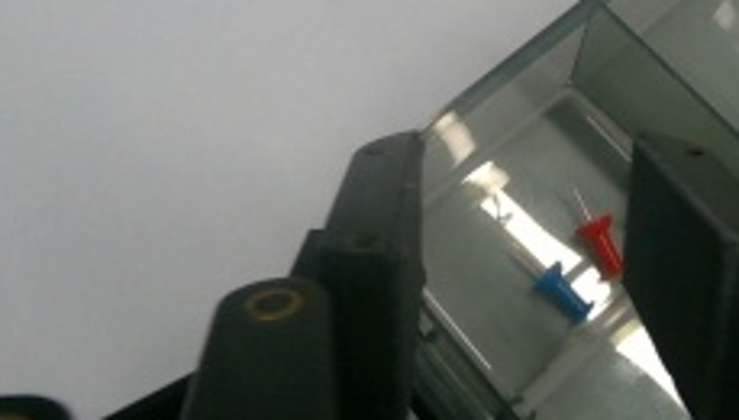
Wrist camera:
Q: What's the distance from my viewpoint to the spot at column 30, row 11 (centimetres)?
A: 19.4 cm
Q: Find the distance between the spot at column 534, row 40 and the camera. (in centimetres)
A: 12.9 cm
Q: How far back from the lens is the spot at column 288, row 214 (centimetres)?
A: 17.0 cm
Q: Between the spot at column 537, row 369 and the spot at column 4, row 243, which is at greater depth?
A: the spot at column 4, row 243
Q: which is nearer, the spot at column 608, row 4 or the spot at column 243, row 156
A: the spot at column 608, row 4
